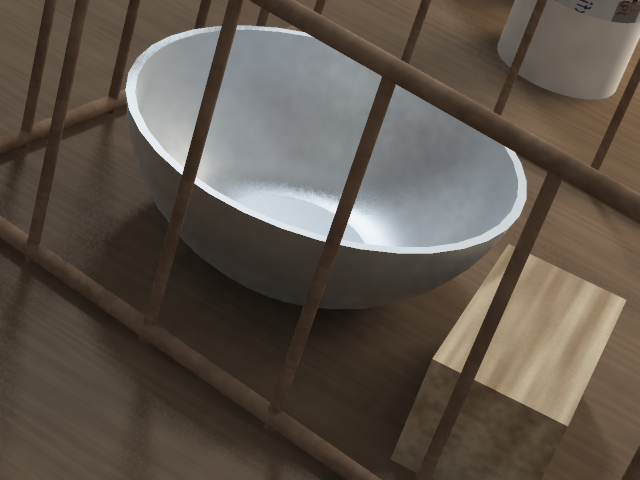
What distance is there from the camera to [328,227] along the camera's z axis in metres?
0.488

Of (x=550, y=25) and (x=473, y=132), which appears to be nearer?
(x=473, y=132)

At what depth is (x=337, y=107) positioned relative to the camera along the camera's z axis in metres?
0.511

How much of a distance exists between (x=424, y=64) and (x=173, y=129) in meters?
0.184

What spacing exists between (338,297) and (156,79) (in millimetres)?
103

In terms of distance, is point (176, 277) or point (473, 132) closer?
point (176, 277)

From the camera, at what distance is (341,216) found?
14.15 inches

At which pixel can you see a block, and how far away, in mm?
(513, 376), 387 mm

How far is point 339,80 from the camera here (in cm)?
51.0

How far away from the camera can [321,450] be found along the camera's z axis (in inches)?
15.36

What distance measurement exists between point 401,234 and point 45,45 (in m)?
0.137

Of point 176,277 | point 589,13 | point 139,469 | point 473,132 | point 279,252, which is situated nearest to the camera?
point 139,469

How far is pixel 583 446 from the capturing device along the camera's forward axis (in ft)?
1.424

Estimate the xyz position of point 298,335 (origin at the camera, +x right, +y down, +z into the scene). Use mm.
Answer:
(-6, 26, 381)

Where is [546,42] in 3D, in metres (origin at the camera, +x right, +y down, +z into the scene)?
(0.102, -0.089, 0.635)

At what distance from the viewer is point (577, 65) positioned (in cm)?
63.6

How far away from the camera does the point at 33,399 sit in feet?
1.258

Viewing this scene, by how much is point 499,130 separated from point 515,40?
0.333 m
